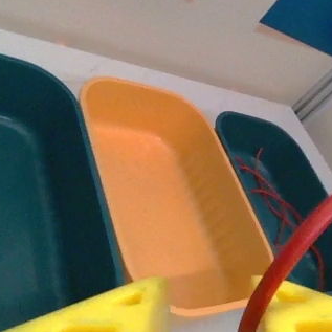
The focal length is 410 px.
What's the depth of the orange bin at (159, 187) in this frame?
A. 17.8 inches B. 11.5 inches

A

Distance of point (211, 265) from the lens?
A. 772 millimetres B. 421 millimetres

B

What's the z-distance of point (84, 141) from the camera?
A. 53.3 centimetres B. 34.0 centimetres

B

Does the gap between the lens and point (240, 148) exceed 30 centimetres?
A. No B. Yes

B

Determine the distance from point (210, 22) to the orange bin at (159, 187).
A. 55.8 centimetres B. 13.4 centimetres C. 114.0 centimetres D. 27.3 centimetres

D

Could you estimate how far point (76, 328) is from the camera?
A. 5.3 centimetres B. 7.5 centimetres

B

